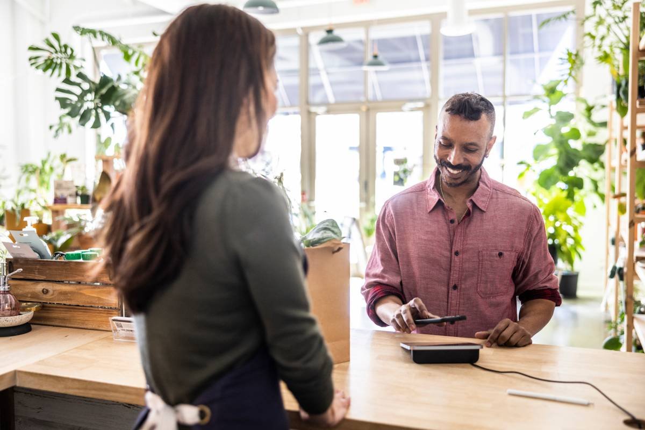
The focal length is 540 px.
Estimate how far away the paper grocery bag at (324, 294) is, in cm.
135.1
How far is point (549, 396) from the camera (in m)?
1.146
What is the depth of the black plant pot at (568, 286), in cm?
644.9
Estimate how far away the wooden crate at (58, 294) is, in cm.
179.1
